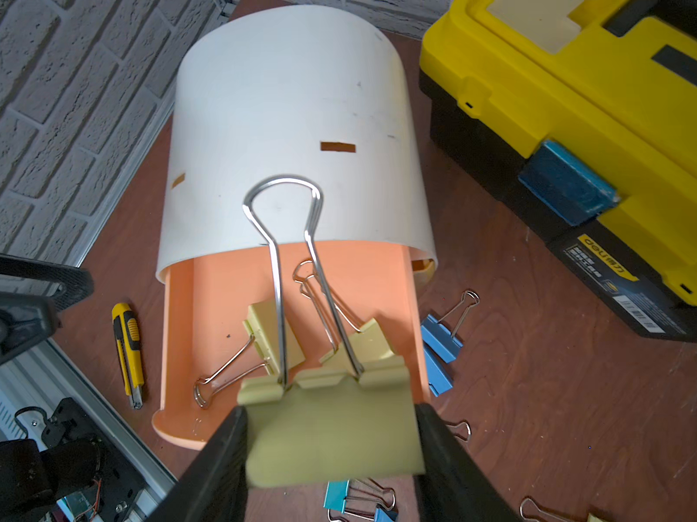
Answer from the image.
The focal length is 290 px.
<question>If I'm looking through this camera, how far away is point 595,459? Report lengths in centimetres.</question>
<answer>About 32.7 cm from the camera.</answer>
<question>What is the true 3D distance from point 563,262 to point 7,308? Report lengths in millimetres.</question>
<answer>It's about 446 mm.</answer>
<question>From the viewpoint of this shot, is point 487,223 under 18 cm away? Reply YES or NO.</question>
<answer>NO</answer>
